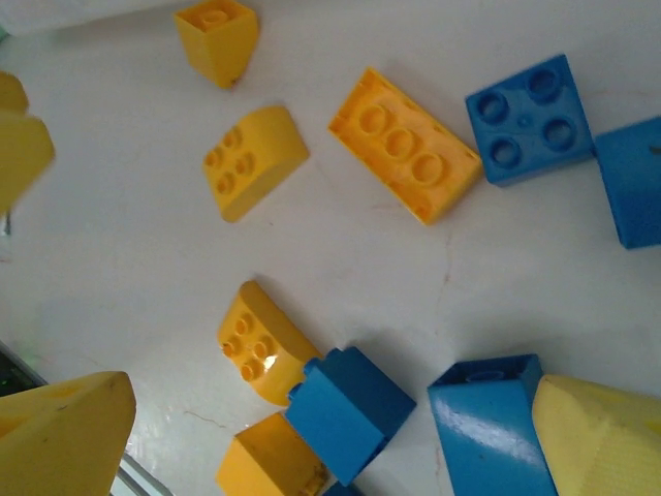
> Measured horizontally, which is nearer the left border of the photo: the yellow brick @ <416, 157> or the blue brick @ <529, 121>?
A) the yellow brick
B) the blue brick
A) the yellow brick
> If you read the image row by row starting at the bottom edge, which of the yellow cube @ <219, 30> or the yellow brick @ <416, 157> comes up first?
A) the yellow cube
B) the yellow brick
B) the yellow brick
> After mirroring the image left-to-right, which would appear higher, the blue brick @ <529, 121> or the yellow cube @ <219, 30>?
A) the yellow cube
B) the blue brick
A) the yellow cube
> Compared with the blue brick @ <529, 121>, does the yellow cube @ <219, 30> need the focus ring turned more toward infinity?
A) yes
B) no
A) yes
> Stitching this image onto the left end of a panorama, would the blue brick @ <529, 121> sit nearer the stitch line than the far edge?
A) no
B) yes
B) yes
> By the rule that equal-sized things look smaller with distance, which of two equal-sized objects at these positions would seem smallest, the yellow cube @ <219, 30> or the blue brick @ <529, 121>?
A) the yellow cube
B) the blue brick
A) the yellow cube
